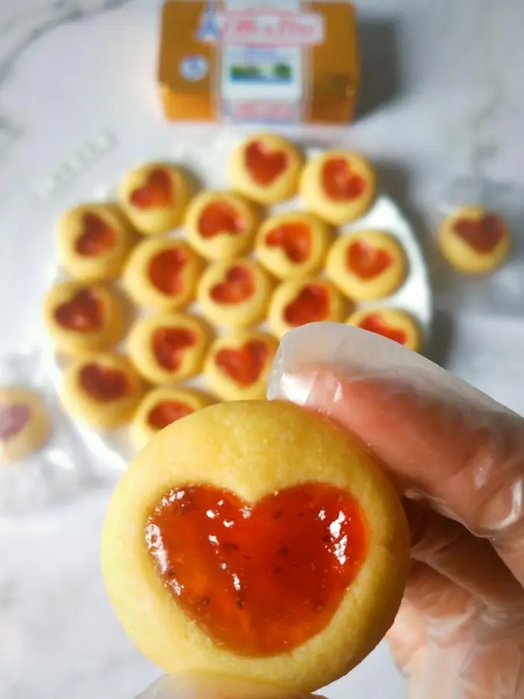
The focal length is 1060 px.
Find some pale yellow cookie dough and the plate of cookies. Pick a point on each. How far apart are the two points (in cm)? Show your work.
Pale yellow cookie dough: at (83, 318), depth ≈ 49.2 cm
Plate of cookies: at (221, 278), depth ≈ 50.7 cm
Offset across the image ≈ 6.6 cm
Depth offset = 50.7 - 49.2 = 1.5 cm
Straight-line distance = √(offset across the image² + depth offset²) = √(6.6² + 1.5²) = 6.8 cm
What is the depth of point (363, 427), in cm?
32.7
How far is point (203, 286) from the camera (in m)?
0.51
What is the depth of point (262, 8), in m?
0.53
